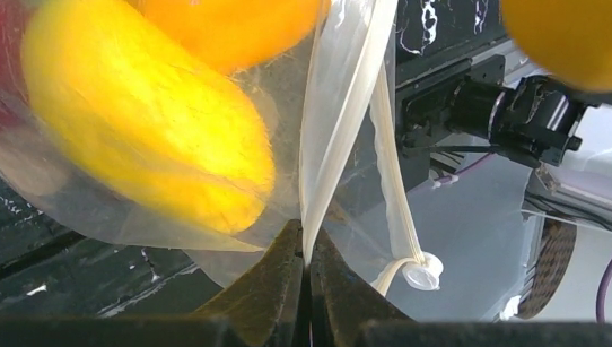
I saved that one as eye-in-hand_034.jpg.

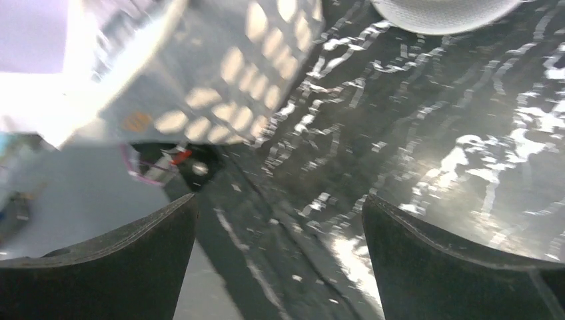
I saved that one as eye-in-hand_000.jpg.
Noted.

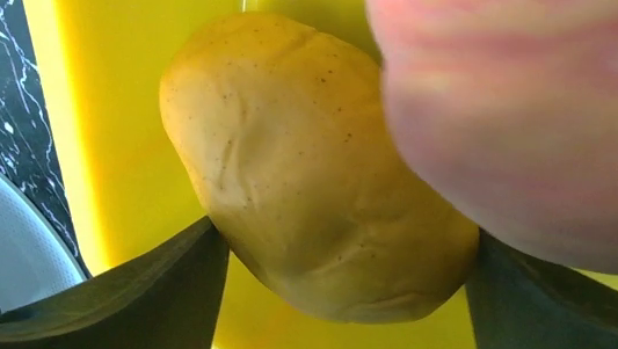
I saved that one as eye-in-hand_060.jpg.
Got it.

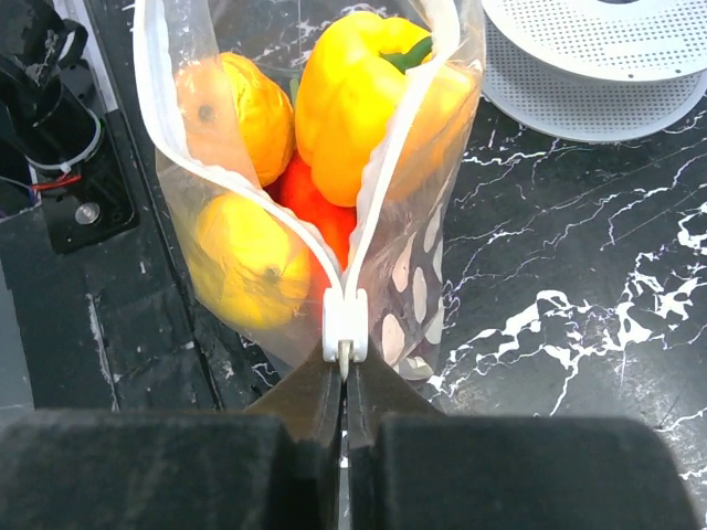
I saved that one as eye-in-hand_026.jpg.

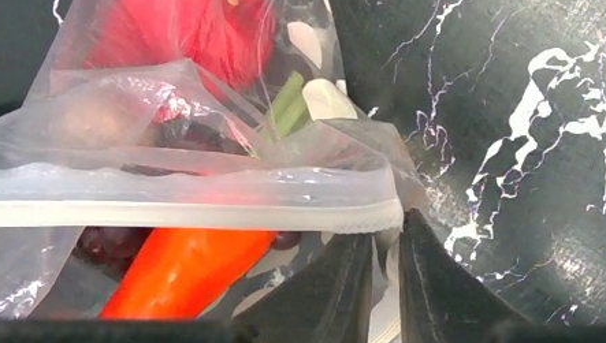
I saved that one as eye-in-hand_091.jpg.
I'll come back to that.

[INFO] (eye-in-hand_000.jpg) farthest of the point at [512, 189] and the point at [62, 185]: The point at [62, 185].
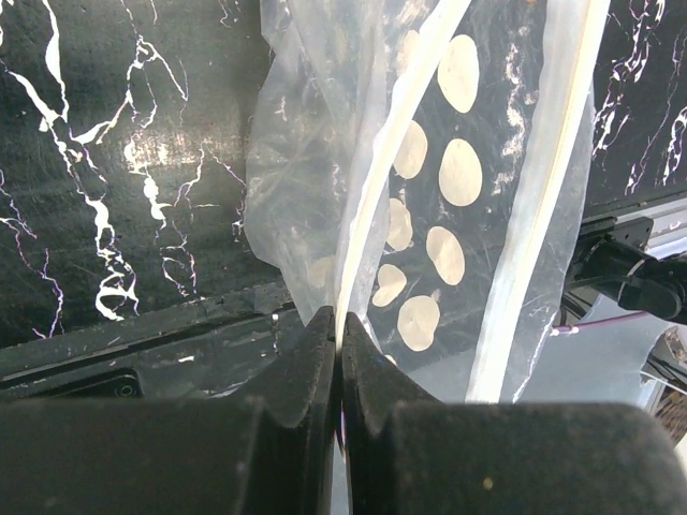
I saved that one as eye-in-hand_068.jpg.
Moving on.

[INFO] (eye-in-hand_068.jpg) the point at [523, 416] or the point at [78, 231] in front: The point at [523, 416].
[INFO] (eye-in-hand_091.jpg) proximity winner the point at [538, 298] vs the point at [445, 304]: The point at [445, 304].
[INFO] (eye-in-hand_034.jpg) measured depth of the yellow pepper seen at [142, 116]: 170 millimeters.
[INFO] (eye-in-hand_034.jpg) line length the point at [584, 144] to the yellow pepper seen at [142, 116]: 444 millimeters.
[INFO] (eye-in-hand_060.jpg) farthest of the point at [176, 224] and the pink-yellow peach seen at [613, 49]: The point at [176, 224].
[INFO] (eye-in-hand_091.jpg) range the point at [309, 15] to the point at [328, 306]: 233 millimeters.
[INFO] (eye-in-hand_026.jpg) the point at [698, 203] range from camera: 344 millimeters.
